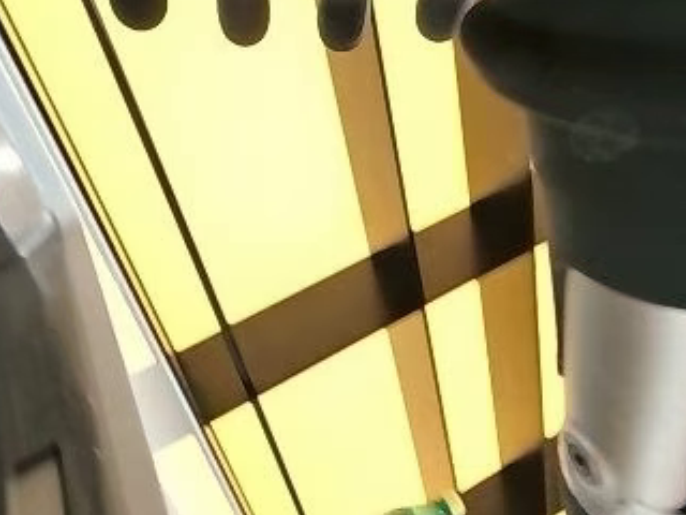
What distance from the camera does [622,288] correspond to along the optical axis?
6.7 centimetres

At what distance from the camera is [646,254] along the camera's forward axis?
0.209 feet

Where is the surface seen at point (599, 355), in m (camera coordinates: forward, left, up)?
(0.074, -0.026, -0.010)

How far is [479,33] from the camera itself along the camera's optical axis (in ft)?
0.21

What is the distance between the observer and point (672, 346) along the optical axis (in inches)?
2.70

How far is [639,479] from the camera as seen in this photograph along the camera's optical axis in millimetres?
80

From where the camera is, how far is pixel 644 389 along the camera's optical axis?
73 millimetres

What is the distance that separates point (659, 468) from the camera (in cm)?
7.8

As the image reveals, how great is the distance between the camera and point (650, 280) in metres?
0.07

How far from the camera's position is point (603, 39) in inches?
2.14

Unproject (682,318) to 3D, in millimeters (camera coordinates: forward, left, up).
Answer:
(66, -31, -5)

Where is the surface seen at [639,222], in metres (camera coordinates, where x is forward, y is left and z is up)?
(0.062, -0.026, 0.003)

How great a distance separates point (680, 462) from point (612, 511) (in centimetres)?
1.3
